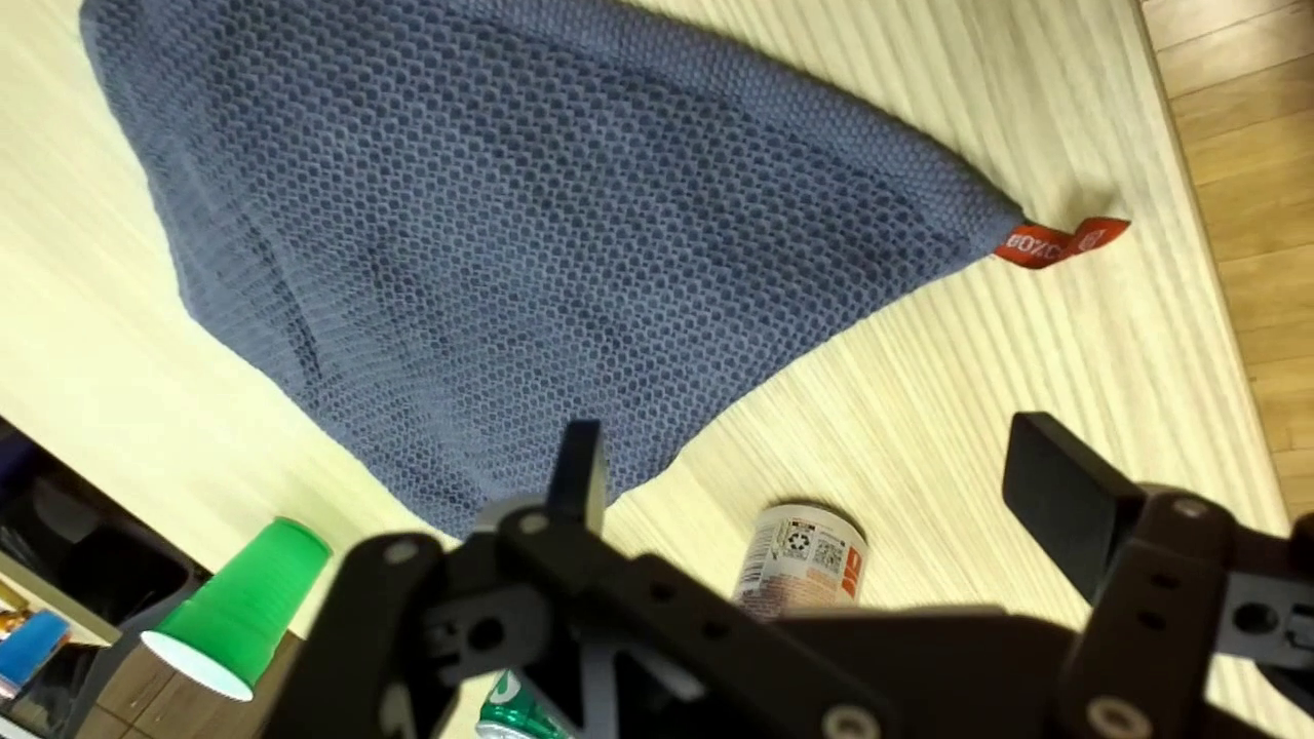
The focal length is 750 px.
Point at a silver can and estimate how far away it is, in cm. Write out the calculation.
Pixel: (801, 555)
Edge pixels: (747, 552), (862, 573)
Apparent size = √((862 - 747)² + (573 - 552)²) = 117 px
Actual size ≈ 5.3 cm
Depth = focal length · actual size / apparent size = 750 · 5.3 / 117 = 34.0 cm
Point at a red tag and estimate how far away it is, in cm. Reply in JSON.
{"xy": [1064, 243], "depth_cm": 22.9}
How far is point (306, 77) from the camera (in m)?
0.247
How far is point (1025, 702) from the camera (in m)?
0.078
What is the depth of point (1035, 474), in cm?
14.6
